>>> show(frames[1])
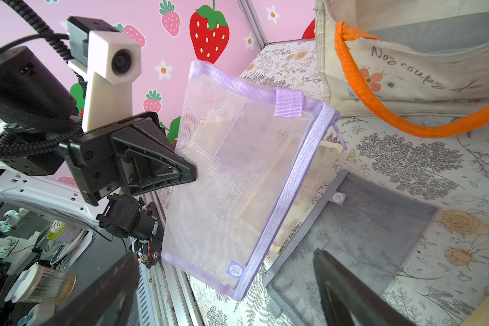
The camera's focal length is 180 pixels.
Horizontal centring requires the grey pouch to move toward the left.
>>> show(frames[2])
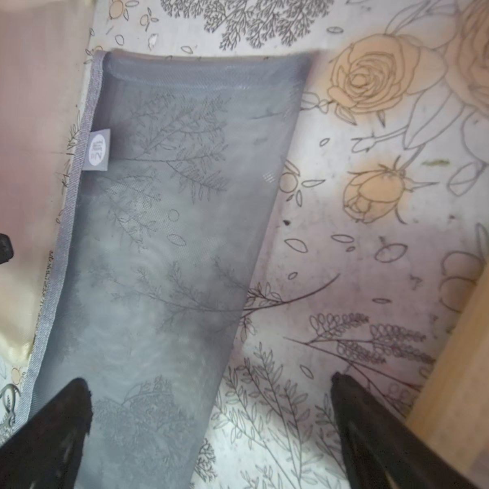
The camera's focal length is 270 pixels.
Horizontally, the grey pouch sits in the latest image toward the left.
